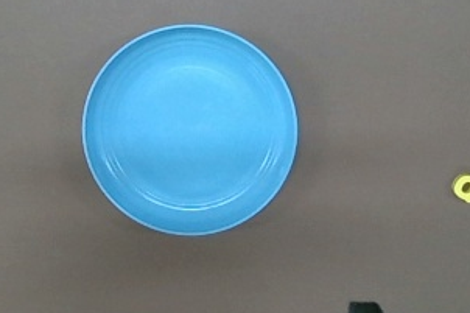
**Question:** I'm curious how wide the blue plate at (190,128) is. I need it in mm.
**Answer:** 197

